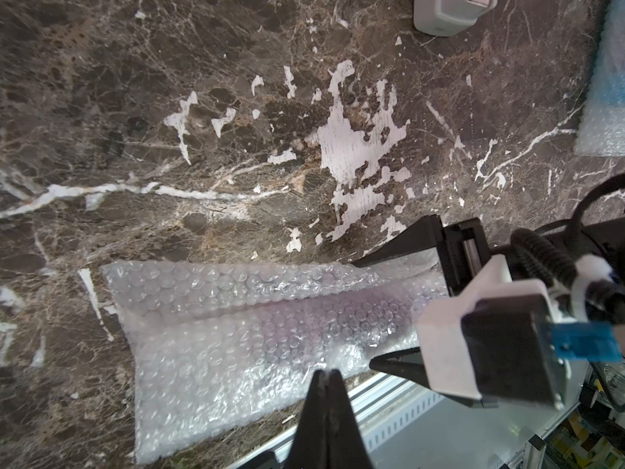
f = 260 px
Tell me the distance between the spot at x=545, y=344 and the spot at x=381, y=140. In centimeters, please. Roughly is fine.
19 cm
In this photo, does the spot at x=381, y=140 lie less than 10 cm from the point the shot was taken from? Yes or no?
No
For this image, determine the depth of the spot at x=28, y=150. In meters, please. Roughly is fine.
0.16 m
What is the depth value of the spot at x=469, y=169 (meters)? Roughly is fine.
0.30 m
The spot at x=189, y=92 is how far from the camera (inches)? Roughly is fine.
7 in
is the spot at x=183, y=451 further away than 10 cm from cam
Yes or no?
Yes
